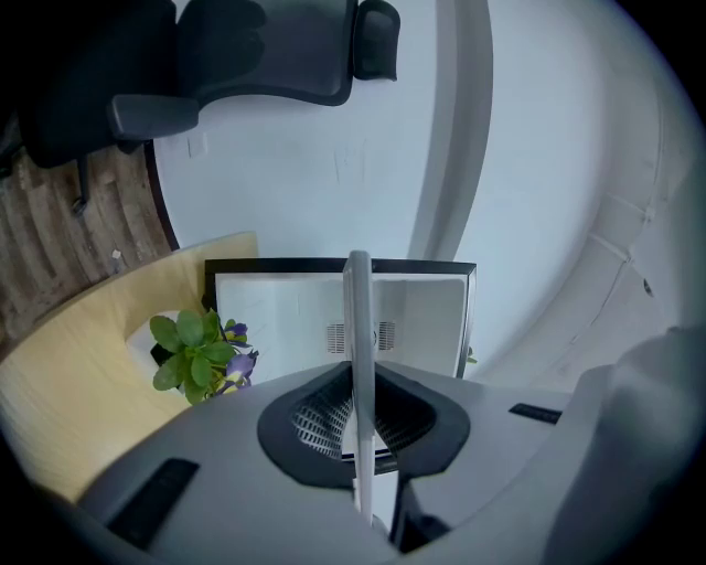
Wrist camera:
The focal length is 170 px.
Query: Tell me if the spot at pixel (301,238) is nearer to the camera than 100 centimeters.
Result: yes
Query: The spot at pixel (269,333) to the shelf at (360,365), how far?
Result: approximately 38.2 centimeters
Query: How far away from the viewer does the shelf at (360,365) sit?
Result: approximately 8.4 centimeters
Query: Which of these two is further from the camera: the spot at pixel (303,397), the spot at pixel (269,333)?
Result: the spot at pixel (269,333)
